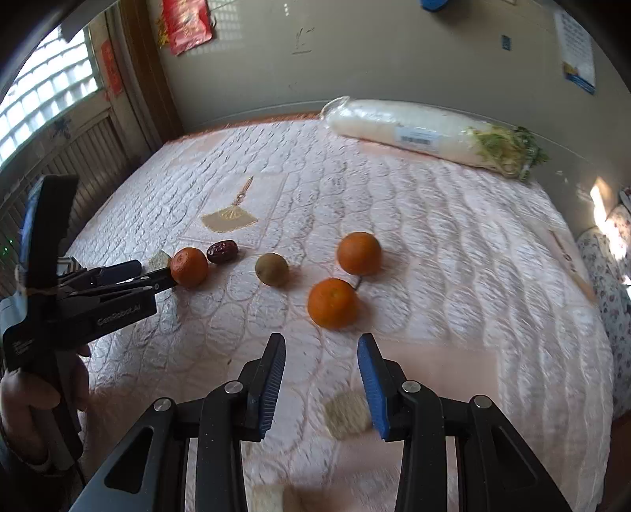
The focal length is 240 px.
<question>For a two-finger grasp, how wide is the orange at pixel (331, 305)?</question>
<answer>3.1 centimetres</answer>
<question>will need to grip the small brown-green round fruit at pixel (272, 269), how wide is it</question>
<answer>2.5 centimetres</answer>
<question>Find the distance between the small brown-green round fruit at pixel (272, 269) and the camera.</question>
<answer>17.1 centimetres</answer>
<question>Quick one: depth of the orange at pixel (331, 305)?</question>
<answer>14.4 centimetres</answer>
